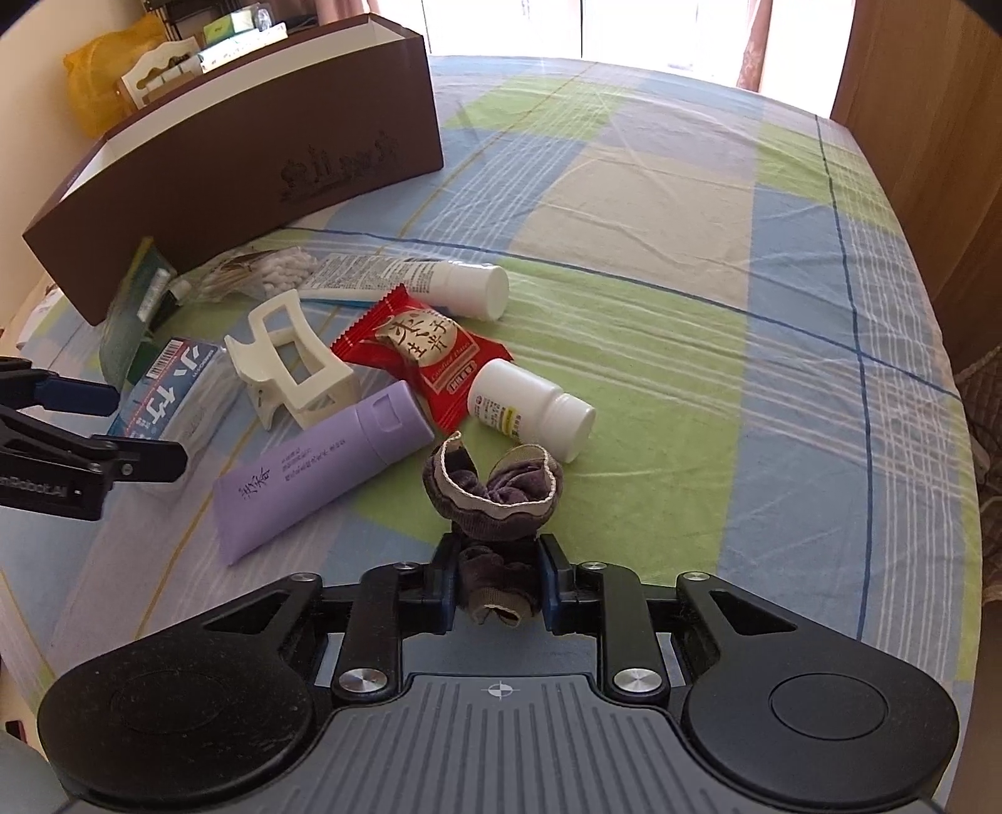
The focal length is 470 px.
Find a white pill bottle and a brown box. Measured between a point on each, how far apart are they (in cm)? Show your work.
White pill bottle: at (513, 399), depth: about 18.8 cm
Brown box: at (325, 117), depth: about 26.7 cm
Offset across the image: about 25.4 cm
Depth offset = 26.7 - 18.8 = 7.9 cm
Straight-line distance = sqrt(offset across the image^2 + depth offset^2) = sqrt(25.4^2 + 7.9^2) = 26.6 cm
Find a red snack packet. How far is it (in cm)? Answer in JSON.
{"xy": [401, 334], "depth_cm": 20.4}
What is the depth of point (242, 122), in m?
0.242
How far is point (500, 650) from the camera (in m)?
0.161
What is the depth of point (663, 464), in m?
0.194
